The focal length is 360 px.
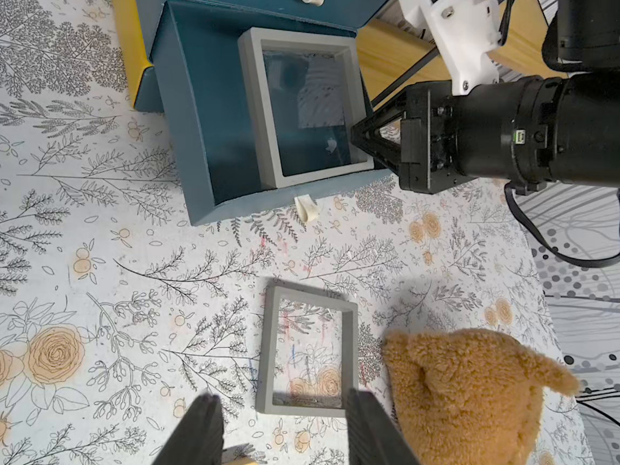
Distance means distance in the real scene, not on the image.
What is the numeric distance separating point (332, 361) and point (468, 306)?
0.874 feet

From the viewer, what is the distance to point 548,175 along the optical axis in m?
0.219

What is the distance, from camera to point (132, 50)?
0.319m

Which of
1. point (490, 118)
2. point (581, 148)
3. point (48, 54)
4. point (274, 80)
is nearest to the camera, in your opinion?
point (581, 148)

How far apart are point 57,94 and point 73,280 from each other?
16.6 cm

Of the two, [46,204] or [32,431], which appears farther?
[46,204]

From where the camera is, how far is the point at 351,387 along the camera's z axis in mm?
407

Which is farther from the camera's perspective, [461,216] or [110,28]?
[461,216]

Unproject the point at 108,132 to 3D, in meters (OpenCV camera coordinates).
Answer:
(-0.197, -0.092, 0.333)

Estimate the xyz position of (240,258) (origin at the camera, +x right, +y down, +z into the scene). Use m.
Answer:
(-0.075, 0.025, 0.381)

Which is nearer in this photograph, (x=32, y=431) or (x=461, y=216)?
(x=32, y=431)

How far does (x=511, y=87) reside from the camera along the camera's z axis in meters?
0.224

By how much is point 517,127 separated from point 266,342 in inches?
10.85

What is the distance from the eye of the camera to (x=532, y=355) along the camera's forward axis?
39.3 centimetres

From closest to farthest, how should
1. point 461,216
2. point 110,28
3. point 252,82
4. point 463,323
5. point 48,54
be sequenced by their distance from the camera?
point 252,82
point 48,54
point 110,28
point 463,323
point 461,216

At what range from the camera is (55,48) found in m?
0.322

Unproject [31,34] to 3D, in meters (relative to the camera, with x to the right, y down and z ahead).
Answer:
(-0.267, -0.177, 0.312)

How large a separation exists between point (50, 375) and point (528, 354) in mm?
432

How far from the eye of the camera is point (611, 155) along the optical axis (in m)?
0.193

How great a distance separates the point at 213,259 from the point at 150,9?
0.215m

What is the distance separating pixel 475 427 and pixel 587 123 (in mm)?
291

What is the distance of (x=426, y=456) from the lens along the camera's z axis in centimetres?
40.3

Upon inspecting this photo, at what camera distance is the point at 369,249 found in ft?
1.606
